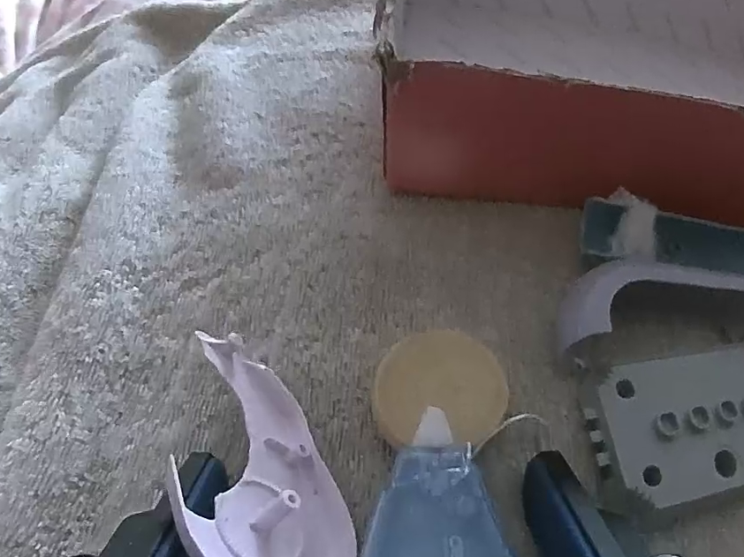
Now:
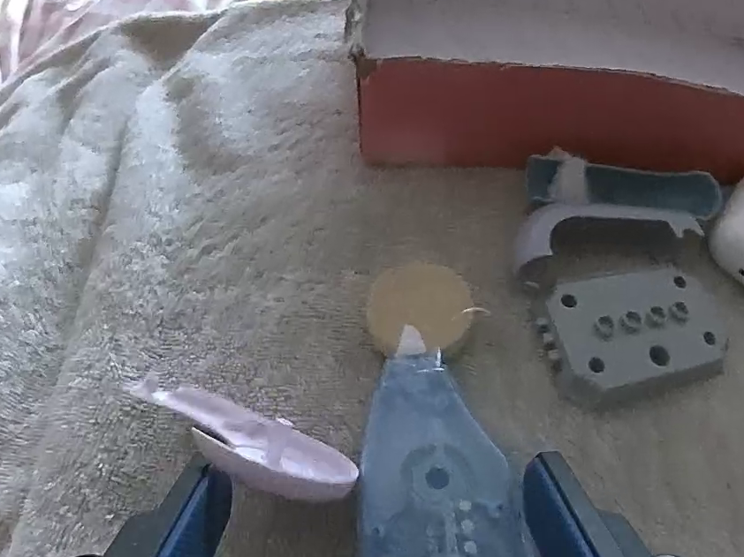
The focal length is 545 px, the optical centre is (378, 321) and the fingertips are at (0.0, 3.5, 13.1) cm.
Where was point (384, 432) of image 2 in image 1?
[389, 544]
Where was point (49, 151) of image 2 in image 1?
[32, 150]
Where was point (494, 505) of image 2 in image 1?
out of view
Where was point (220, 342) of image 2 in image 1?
[190, 406]
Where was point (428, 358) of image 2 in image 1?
[454, 454]
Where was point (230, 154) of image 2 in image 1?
[229, 166]
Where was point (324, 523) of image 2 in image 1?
out of view
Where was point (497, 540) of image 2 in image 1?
out of view
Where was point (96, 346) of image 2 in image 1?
[42, 400]
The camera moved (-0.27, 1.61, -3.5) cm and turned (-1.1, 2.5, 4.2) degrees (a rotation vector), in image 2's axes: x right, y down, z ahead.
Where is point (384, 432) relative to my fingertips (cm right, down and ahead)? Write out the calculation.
In image 1: (389, 544)
Lens distortion: too large to triangulate
Estimated depth: about 13.0 cm
Right of the camera = (x - centre x) * depth / focal length = (384 - 378) * 13.0 / 545 = 0.1 cm
Down from the camera = (y - centre y) * depth / focal length = (432 - 321) * 13.0 / 545 = 2.6 cm
From the fingertips = (right, down, depth) - fingertips = (0.1, 2.6, 13.0) - (0.0, 3.5, 13.1) = (0.1, -0.9, -0.1) cm
Between the fingers? yes
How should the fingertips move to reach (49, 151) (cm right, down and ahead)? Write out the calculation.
In image 1: (32, 150)
Lens distortion: too large to triangulate
Estimated depth: about 21.2 cm
Right of the camera: about -15.4 cm
Down from the camera: about -7.9 cm
From the fingertips = (right, down, depth) - fingertips = (-15.4, -7.9, 21.2) - (0.0, 3.5, 13.1) = (-15.4, -11.4, 8.1) cm
Between the fingers? no
